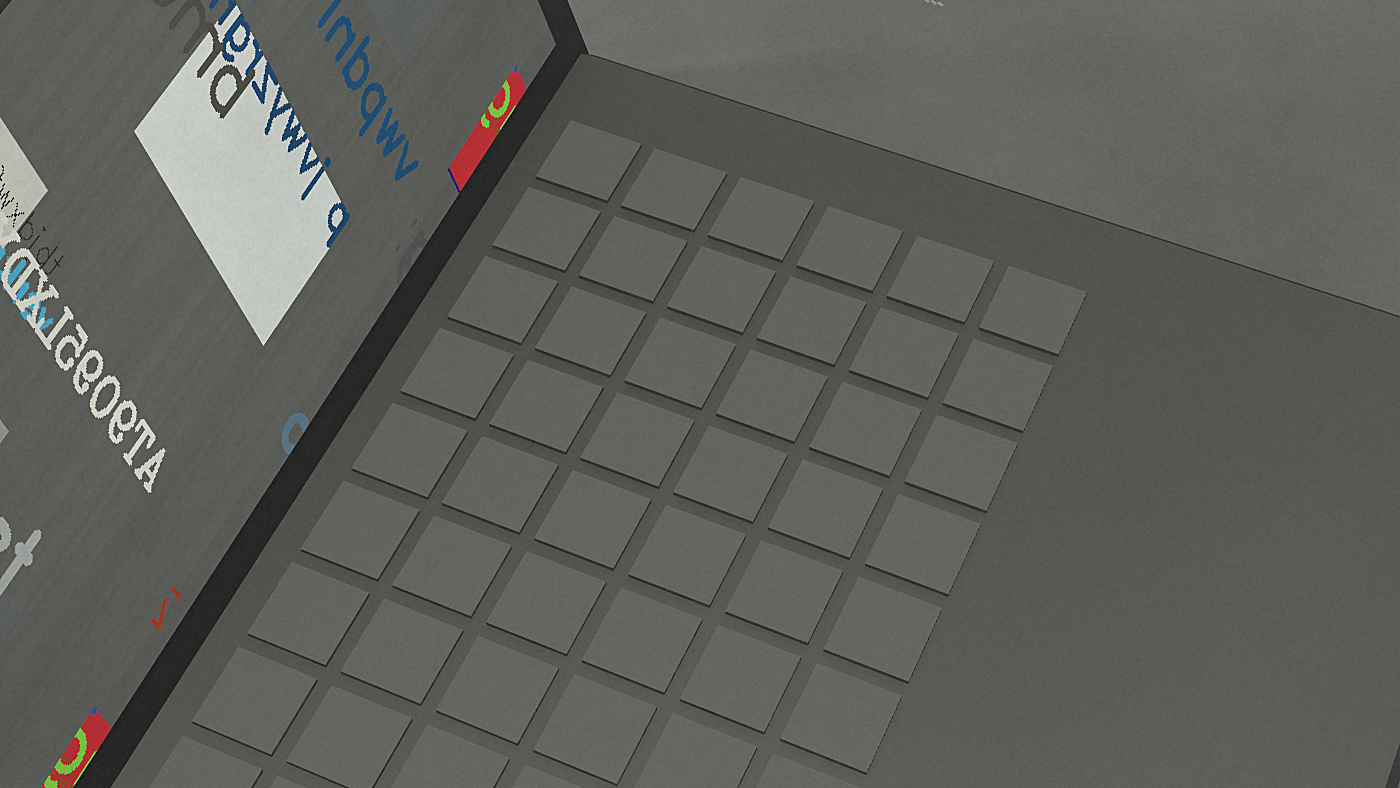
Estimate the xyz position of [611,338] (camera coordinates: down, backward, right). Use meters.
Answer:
(-0.011, -0.475, -0.017)

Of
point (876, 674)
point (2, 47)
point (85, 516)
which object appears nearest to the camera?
point (2, 47)

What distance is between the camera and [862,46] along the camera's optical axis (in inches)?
20.96

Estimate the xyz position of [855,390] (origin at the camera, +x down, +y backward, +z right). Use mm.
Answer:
(-1, -466, 29)

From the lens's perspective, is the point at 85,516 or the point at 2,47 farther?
the point at 85,516

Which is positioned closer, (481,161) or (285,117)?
(285,117)

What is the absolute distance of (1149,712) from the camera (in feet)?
1.401

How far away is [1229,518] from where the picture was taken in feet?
1.472

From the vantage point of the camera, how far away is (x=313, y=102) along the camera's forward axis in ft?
1.446

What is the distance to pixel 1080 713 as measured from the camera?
42.7cm

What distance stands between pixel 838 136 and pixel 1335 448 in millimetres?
118

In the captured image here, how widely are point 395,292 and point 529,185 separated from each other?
41 mm

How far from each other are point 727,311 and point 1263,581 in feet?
0.371

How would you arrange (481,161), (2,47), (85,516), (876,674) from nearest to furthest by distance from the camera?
(2,47) < (85,516) < (876,674) < (481,161)

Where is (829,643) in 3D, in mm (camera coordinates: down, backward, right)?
(44, -436, 23)

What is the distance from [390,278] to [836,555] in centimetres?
10.1

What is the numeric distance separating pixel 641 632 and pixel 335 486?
0.216ft

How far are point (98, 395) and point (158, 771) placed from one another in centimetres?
6.9

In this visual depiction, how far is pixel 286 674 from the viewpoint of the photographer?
0.436m

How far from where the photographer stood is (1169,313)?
47.5 cm

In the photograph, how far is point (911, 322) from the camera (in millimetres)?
475

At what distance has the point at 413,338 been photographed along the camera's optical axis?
0.477m
